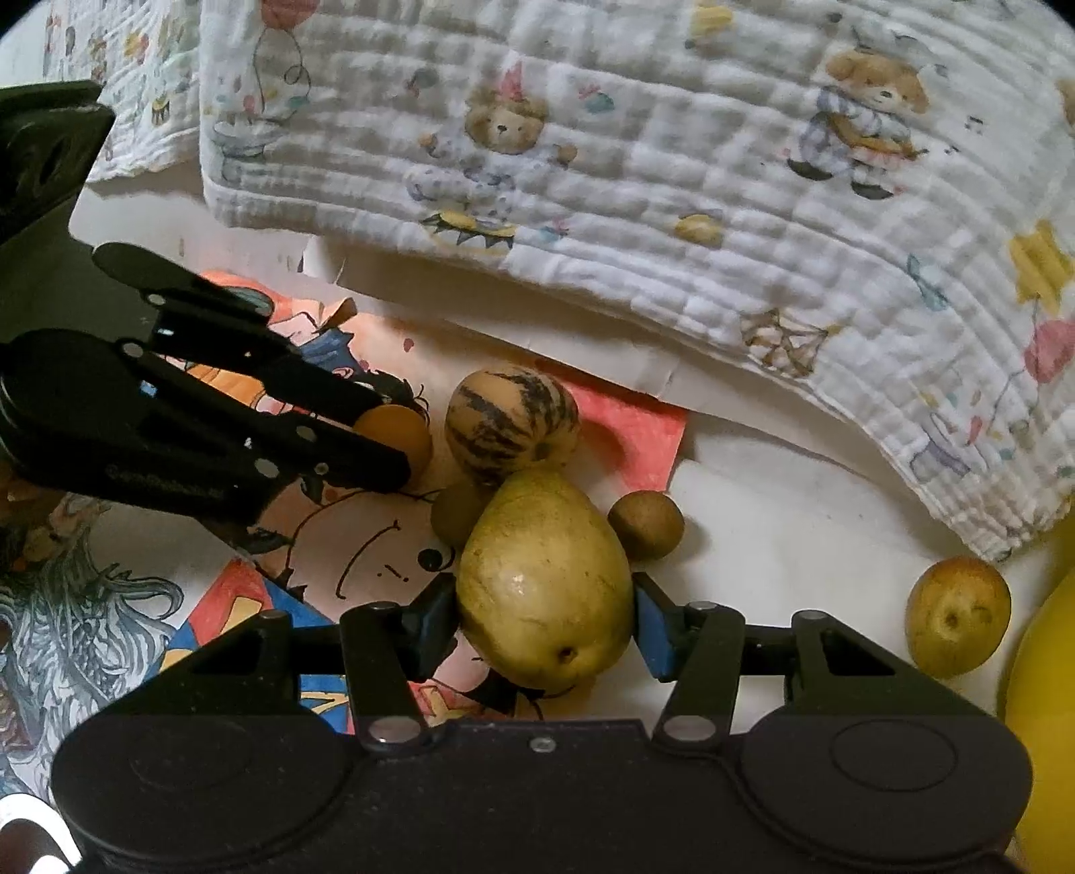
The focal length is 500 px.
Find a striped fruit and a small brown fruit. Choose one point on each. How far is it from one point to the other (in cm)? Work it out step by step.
Striped fruit: pixel (509, 420), depth ~ 17.9 cm
Small brown fruit: pixel (647, 523), depth ~ 18.4 cm
Offset in the image plane ~ 6.3 cm
Depth offset = 18.4 - 17.9 = 0.5 cm
Distance = sqrt(offset in the image plane**2 + depth offset**2) = sqrt(6.3**2 + 0.5**2) = 6.3 cm
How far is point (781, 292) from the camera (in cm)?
15.1
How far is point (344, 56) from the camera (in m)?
0.127
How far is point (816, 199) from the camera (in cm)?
12.7
